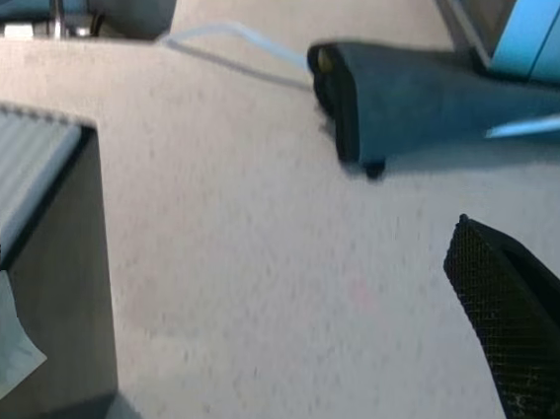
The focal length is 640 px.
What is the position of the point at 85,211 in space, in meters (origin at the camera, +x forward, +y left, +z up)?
(0.197, 0.062, 0.000)

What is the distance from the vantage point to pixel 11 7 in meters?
1.29

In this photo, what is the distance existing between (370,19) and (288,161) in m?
0.21

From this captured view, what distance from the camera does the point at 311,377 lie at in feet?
1.02

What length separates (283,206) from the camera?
1.288ft

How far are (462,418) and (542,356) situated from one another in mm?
225

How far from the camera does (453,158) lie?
443 millimetres

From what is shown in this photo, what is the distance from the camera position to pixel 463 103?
0.43 m

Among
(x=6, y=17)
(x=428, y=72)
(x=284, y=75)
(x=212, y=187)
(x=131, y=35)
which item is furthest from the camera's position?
(x=131, y=35)

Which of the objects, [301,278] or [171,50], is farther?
[171,50]

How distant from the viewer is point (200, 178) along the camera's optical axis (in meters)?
0.40

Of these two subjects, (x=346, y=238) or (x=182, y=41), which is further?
(x=182, y=41)

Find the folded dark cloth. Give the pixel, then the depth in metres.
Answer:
(432, 99), 0.427 metres

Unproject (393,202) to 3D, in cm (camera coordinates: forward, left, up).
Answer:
(40.6, -6.7, 0.4)

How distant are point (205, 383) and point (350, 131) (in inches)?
7.39

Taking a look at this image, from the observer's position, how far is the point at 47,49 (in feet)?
1.61

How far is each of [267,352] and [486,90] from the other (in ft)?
0.78

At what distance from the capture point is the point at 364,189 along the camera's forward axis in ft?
1.35
